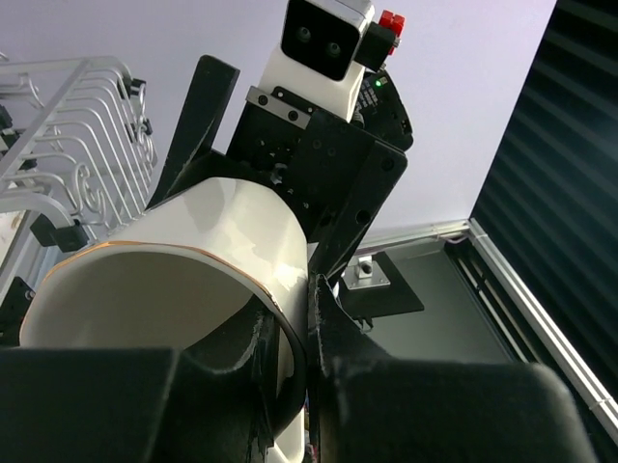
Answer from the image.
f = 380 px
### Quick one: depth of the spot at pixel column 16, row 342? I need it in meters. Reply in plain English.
The camera sees the spot at pixel column 16, row 342 at a depth of 0.516 meters.

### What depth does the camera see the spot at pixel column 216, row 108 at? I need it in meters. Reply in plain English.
The camera sees the spot at pixel column 216, row 108 at a depth of 0.207 meters.

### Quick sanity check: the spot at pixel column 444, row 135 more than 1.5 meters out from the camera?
Nope

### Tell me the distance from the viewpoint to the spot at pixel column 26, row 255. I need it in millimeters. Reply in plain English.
Looking through the camera, the spot at pixel column 26, row 255 is about 601 millimeters away.

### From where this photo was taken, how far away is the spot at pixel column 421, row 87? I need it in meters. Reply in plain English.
The spot at pixel column 421, row 87 sits 0.686 meters from the camera.

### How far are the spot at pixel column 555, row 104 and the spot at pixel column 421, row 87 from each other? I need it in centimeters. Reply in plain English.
The Euclidean distance from the spot at pixel column 555, row 104 to the spot at pixel column 421, row 87 measures 231.1 centimeters.

